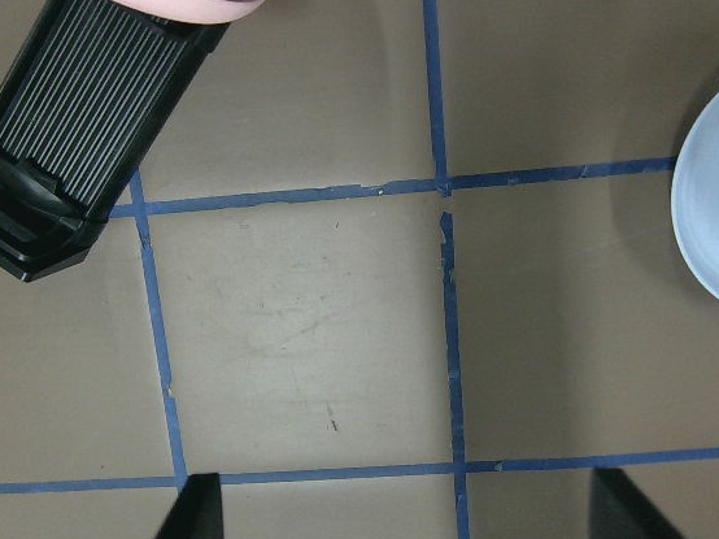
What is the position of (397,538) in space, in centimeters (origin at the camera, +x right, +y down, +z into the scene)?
(3.3, 23.2, 52.0)

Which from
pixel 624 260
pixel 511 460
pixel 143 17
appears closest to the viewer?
pixel 143 17

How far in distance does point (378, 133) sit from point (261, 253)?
13.0 cm

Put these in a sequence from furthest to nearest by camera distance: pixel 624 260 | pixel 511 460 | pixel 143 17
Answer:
pixel 511 460 → pixel 624 260 → pixel 143 17

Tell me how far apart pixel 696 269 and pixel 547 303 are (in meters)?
0.11

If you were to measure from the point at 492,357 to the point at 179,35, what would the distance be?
0.34 m

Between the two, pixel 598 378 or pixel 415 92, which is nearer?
pixel 415 92

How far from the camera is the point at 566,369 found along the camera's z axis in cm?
48.2

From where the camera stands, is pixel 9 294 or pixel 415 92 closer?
pixel 415 92

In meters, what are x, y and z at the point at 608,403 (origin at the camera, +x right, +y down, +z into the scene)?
(0.200, 0.107, 0.486)

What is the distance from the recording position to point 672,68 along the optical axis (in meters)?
0.43

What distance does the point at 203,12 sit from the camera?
310 mm

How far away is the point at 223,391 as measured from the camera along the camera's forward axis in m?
0.50

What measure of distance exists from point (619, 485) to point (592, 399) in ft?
1.24

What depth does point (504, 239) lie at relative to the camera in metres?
0.46

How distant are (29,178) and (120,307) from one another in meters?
0.12

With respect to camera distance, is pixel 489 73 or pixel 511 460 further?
pixel 511 460

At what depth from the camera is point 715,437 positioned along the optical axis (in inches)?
19.17

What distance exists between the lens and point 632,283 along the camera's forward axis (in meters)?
0.47

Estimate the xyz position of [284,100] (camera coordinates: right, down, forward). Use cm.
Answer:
(-5.6, -12.6, 44.9)

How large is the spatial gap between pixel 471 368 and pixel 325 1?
300 mm

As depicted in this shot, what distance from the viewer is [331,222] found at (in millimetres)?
466

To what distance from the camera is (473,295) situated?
473 mm
